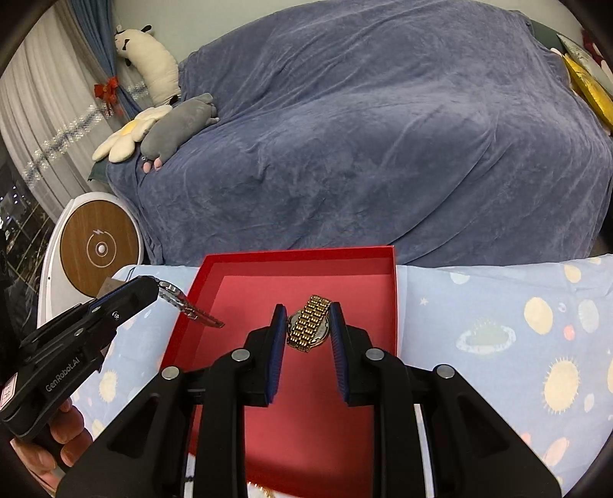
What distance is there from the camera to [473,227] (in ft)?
1.823

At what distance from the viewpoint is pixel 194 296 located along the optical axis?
27.2 centimetres

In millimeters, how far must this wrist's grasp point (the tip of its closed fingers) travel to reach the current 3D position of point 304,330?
13

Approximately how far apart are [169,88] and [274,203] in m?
1.258

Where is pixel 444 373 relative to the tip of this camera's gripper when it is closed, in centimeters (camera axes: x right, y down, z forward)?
(4.7, 0.7, -6.6)

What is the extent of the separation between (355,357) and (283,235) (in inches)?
28.99

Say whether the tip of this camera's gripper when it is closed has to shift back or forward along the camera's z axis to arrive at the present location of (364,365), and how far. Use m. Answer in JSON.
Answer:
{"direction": "back", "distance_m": 0.054}

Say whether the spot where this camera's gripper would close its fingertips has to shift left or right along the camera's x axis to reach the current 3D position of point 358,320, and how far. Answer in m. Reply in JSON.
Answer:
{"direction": "right", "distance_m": 0.053}

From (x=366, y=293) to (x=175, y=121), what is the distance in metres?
1.069

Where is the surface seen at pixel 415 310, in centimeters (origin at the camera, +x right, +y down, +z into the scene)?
(11.3, 6.3, 22.0)

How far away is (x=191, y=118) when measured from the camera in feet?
2.864

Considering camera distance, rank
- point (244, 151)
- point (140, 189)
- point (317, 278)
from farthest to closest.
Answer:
point (140, 189), point (244, 151), point (317, 278)

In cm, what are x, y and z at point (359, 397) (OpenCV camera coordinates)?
(1.7, 4.9, 6.6)

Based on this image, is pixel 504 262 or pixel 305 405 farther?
pixel 504 262

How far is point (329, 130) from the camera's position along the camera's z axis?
0.580 m

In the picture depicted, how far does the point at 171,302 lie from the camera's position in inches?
5.42

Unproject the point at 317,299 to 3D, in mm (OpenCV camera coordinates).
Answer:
(6, 28, 129)

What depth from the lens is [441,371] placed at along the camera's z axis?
0.211ft

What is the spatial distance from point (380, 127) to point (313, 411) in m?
0.609

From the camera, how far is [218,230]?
2.880 ft

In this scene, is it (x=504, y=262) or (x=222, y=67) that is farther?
(x=222, y=67)

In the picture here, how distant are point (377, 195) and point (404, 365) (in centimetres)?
59.5

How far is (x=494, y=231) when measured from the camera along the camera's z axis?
1.748 feet

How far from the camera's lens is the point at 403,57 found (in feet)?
2.020

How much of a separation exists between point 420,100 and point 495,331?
0.653 meters

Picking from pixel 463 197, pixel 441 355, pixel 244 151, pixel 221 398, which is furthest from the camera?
pixel 244 151

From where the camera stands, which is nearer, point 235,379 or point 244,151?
point 235,379
